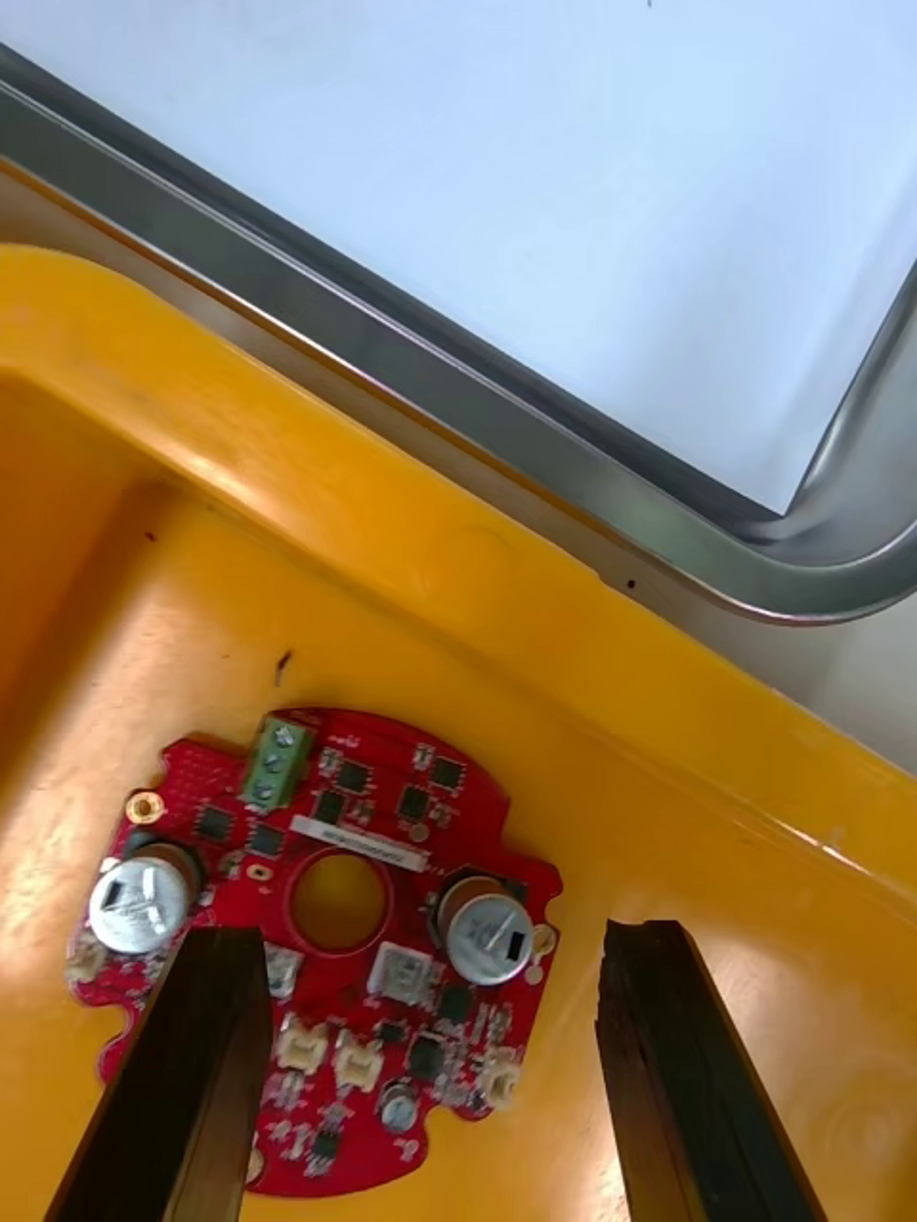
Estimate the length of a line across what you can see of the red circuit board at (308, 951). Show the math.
Actual span ≈ 9.0 cm
Endpoints: (94, 880), (531, 1026)
Span in pixels = √((531 - 94)² + (1026 - 880)²) = 461 px
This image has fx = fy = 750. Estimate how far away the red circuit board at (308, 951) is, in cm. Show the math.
Distance = focal length · actual span / span in pixels = 750 · 9.0 / 461 = 14.6 cm
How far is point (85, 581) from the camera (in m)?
0.15
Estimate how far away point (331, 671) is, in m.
0.15
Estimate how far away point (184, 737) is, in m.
0.15
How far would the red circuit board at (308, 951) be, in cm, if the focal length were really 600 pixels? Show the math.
Distance = focal length · actual span / span in pixels = 600 · 9.0 / 461 = 11.7 cm
